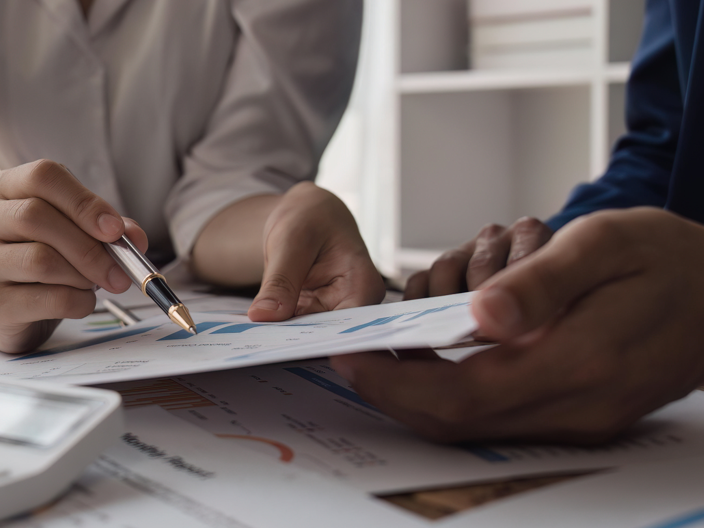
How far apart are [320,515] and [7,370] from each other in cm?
30

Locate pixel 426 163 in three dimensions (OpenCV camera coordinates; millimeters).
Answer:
(163, -231, 2589)

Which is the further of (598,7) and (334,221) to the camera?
(598,7)

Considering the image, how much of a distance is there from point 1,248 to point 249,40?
0.66m

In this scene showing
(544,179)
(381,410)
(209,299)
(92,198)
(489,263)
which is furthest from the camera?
(544,179)

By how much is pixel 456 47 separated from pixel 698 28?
1.62 metres

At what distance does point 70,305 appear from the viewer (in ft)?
2.20

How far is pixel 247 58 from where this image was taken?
1.29 m

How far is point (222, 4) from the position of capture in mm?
1285

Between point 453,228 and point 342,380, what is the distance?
2.03 metres

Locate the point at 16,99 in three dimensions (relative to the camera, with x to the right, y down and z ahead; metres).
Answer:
(-0.40, -0.20, 1.26)

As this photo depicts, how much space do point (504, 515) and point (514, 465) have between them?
0.23 feet

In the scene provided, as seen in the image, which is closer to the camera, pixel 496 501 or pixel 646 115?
pixel 496 501

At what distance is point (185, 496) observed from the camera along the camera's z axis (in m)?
0.43

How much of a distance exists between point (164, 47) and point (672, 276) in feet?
2.88

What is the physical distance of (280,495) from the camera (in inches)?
16.9

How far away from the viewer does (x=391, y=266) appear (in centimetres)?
285

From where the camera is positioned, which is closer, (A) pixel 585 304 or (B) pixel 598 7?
(A) pixel 585 304

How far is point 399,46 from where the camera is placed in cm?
247

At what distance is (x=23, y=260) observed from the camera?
664 mm

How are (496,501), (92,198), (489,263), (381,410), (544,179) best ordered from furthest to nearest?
1. (544,179)
2. (489,263)
3. (92,198)
4. (381,410)
5. (496,501)

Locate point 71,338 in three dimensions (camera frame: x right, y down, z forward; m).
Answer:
(-0.19, 0.05, 0.73)

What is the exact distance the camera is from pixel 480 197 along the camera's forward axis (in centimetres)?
269
